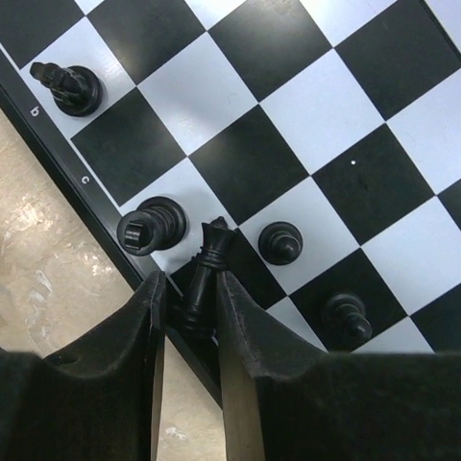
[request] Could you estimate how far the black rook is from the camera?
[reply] 13.6 cm
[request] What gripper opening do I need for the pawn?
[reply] 1.5 cm
